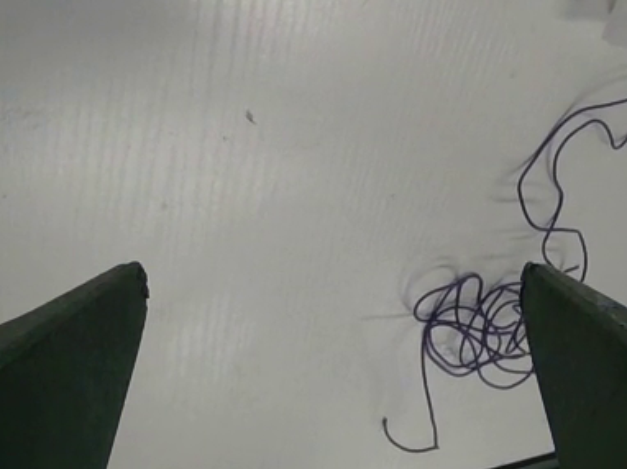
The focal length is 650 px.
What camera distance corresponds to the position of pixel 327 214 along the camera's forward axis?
0.995 feet

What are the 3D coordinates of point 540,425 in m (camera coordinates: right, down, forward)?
(0.178, 0.149, 0.502)

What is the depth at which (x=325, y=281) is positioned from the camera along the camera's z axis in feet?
1.068

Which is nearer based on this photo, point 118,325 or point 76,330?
point 76,330

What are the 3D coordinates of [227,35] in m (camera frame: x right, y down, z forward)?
(-0.032, -0.075, 0.239)

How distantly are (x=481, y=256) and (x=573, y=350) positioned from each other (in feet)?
0.835

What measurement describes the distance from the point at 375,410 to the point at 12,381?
0.329m

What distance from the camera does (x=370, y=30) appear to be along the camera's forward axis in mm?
262

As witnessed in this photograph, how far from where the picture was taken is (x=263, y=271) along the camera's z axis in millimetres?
305

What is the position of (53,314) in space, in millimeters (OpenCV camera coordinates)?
(-44, 13, 112)

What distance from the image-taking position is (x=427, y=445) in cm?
44.5

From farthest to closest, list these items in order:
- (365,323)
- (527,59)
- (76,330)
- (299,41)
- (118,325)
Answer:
(365,323) → (527,59) → (299,41) → (118,325) → (76,330)

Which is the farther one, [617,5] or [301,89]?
[617,5]

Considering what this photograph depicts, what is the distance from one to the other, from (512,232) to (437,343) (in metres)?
0.082

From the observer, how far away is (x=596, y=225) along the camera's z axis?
399mm

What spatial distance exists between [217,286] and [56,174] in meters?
0.090

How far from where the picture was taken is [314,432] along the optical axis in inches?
15.12

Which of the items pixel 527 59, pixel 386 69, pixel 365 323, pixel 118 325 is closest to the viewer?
pixel 118 325

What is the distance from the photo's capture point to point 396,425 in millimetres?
417

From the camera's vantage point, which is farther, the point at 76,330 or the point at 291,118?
the point at 291,118

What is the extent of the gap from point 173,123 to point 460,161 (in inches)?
5.79

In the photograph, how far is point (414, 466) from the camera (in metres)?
0.452

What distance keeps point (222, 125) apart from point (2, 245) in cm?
9.4
